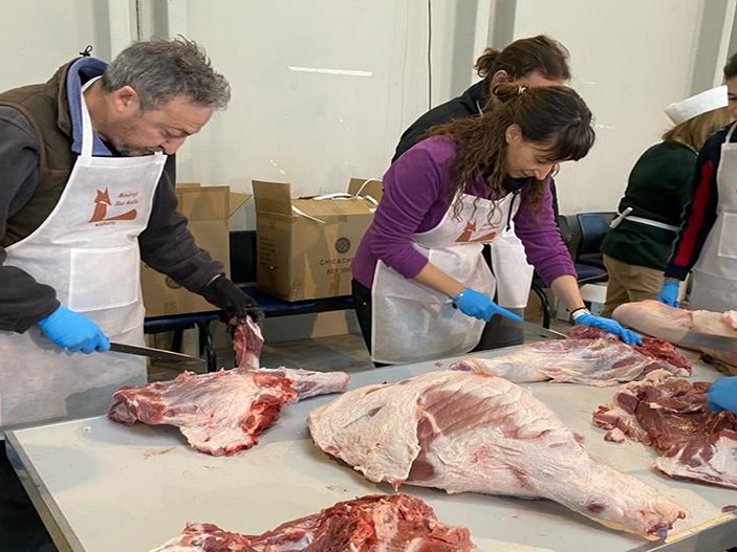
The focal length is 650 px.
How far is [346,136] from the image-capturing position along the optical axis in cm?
543

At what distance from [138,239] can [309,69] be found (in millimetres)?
3230

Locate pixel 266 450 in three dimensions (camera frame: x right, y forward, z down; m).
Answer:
(-0.26, 1.63, 0.44)

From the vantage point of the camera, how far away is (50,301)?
1.80 m

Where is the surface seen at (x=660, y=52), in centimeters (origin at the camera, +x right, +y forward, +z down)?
(313, 705, -239)

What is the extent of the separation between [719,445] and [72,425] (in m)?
1.67

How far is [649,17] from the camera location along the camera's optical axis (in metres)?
6.82

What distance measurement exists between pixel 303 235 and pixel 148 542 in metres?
3.29

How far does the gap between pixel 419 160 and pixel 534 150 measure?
408mm

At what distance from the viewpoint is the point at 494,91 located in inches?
102

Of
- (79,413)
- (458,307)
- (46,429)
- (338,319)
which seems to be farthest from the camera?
(338,319)

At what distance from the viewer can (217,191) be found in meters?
4.18

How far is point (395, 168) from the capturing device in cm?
249

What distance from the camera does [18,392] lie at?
1.94 m

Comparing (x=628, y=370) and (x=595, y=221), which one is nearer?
(x=628, y=370)

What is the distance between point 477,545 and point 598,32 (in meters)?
6.30

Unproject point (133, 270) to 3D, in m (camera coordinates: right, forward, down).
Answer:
(-0.79, 2.16, -0.02)

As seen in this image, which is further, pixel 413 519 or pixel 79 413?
pixel 79 413

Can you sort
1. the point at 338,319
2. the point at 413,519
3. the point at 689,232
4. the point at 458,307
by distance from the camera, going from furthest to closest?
the point at 338,319, the point at 689,232, the point at 458,307, the point at 413,519

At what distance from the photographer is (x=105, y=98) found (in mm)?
1825

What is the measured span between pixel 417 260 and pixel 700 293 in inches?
60.9

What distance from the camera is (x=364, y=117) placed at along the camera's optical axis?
5473mm

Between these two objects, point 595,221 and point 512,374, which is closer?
point 512,374
